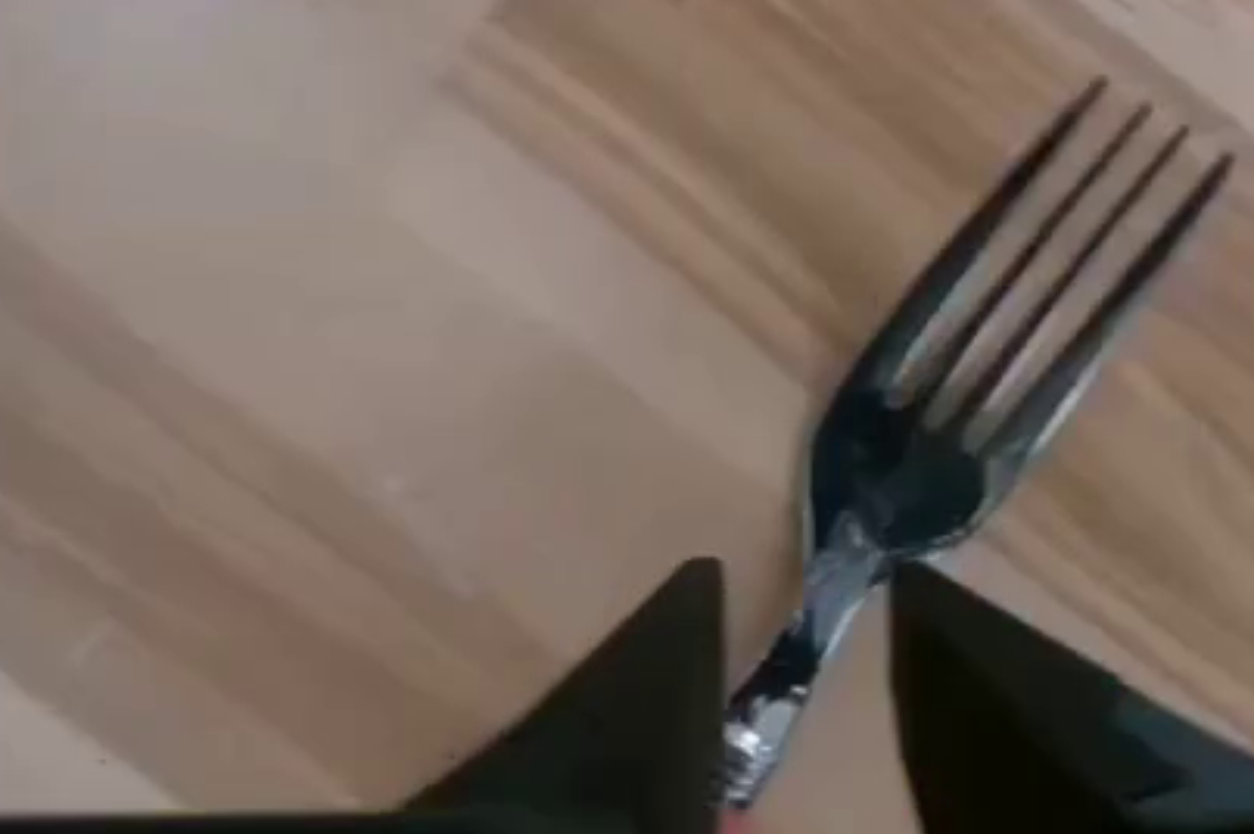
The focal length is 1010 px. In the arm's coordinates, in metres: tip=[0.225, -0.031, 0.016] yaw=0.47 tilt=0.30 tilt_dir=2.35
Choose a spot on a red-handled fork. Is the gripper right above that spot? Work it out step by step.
Red-handled fork: pixel (956, 396)
Going straight down, the gripper lands at: (818, 543)
Gap right in the picture: about 0.018 m
Gap up in the picture: about 0.020 m
Picture right, in the arm's axes = (cos(yaw), sin(yaw)) = (cos(0.47), sin(0.47)) = (0.892, 0.453)
Picture up, in the arm's axes = (-sin(yaw), cos(yaw)) = (-0.453, 0.892)
Move = gap right * picture right + gap up * picture up = 0.018 * (0.892, 0.453) + 0.020 * (-0.453, 0.892) = (0.007, 0.026) m
Target = tip + move = (0.225, -0.031) + (0.007, 0.026) = (0.232, -0.005) m
Length of the move = sqrt(0.007^2 + 0.026^2) = 0.027 m
Lined up (within 0.02 m)? 0.027 >= 0.02, so no
